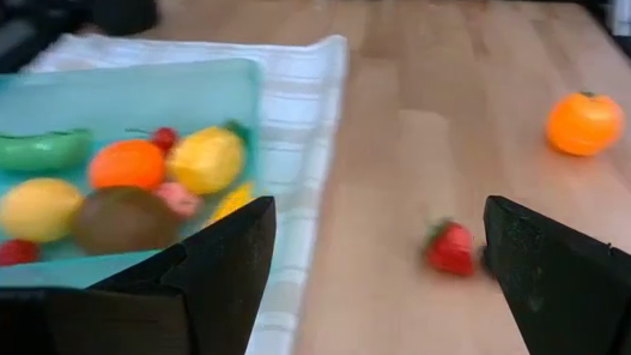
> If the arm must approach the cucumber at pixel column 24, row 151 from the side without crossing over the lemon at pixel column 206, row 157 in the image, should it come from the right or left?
left
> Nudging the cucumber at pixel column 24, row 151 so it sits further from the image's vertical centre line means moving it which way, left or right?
left
